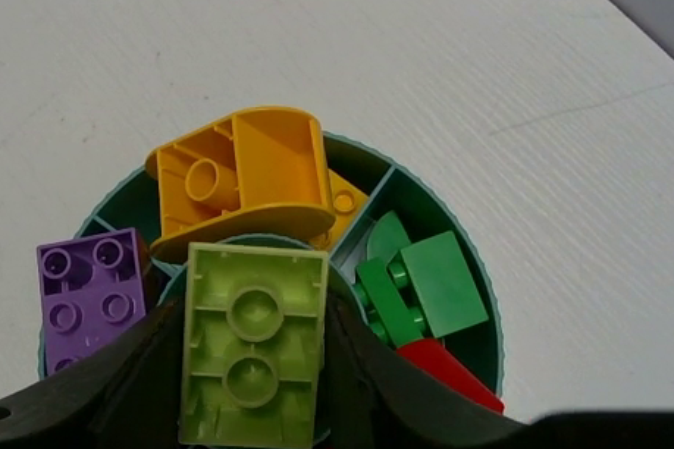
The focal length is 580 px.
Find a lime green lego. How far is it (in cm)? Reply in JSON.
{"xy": [254, 320], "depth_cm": 14.2}
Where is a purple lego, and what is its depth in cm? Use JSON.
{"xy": [91, 275], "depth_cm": 17.6}
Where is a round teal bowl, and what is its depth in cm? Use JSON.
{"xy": [391, 188], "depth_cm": 20.1}
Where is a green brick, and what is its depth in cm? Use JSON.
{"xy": [378, 294], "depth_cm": 19.1}
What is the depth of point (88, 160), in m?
0.300
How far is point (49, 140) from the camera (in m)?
0.303
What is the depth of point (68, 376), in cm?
9.3
